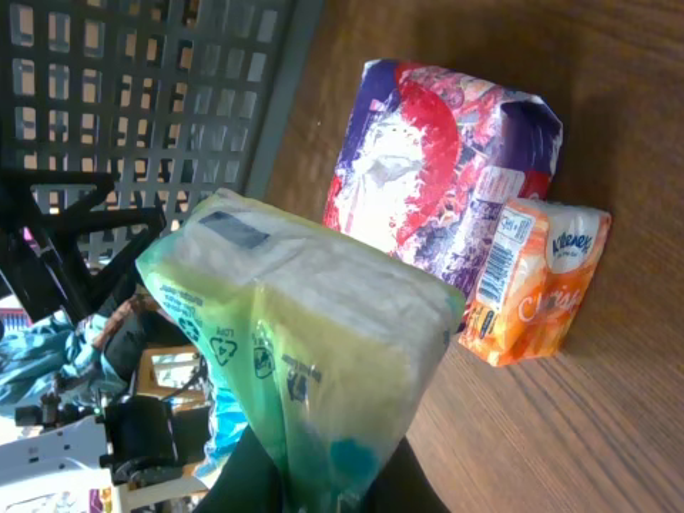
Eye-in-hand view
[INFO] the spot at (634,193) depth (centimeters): 21
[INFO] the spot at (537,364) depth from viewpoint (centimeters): 26
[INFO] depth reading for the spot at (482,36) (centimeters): 28
